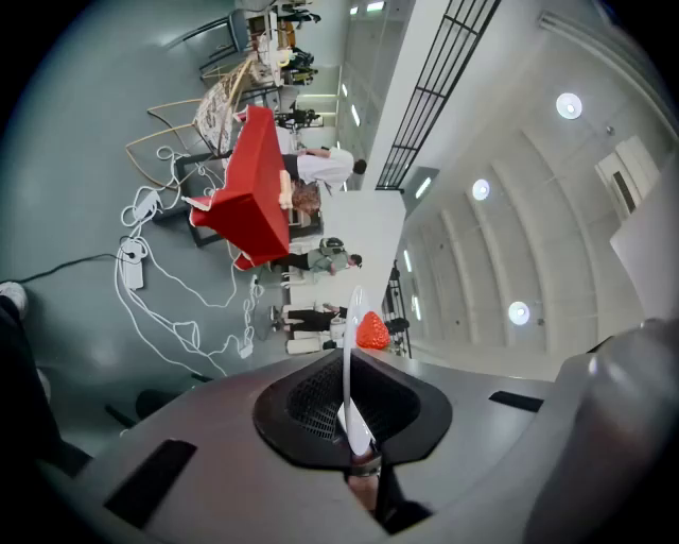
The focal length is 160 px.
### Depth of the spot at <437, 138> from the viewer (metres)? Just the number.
3.066

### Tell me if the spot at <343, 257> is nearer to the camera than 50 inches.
no

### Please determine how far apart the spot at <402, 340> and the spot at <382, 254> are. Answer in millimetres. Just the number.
3757

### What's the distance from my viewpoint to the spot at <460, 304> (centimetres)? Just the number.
538.0

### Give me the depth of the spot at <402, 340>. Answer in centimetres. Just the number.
582.9

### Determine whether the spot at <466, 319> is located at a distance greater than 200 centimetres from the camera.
yes

